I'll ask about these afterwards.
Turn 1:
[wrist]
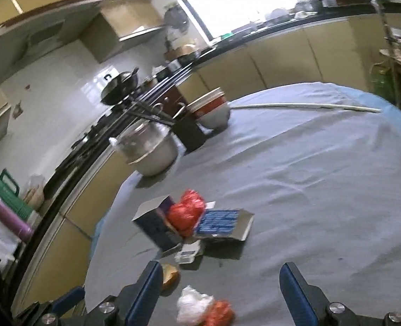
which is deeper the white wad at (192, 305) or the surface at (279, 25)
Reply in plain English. The surface at (279, 25) is further away.
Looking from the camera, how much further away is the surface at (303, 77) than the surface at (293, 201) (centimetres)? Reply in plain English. Close to 103.8cm.
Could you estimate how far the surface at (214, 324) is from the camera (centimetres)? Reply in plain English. Looks like 19.2cm.
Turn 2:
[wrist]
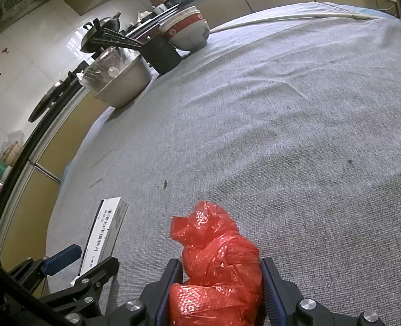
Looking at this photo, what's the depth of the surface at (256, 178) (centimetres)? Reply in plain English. 15.9cm, roughly.
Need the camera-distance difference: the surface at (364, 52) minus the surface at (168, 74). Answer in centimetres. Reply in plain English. Depth difference is -31.3cm.
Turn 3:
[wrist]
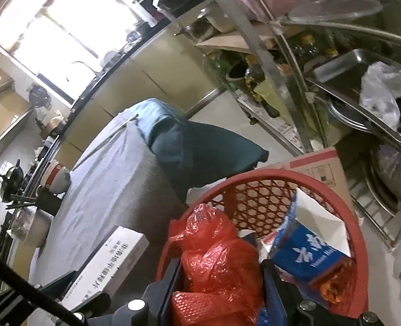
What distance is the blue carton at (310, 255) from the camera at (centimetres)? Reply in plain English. Somewhere near 15.2cm.
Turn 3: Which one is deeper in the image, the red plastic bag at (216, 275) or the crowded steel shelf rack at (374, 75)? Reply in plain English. The crowded steel shelf rack, by depth.
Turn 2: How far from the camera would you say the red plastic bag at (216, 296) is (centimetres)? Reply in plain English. 7.9cm.
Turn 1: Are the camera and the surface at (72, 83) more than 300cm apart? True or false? false
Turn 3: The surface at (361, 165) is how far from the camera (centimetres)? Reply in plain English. I'd say 62.4cm.
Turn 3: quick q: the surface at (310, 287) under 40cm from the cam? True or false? true
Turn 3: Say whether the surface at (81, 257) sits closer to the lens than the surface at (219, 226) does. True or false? false
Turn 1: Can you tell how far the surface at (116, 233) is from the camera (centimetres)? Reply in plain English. It's about 52.4cm away.
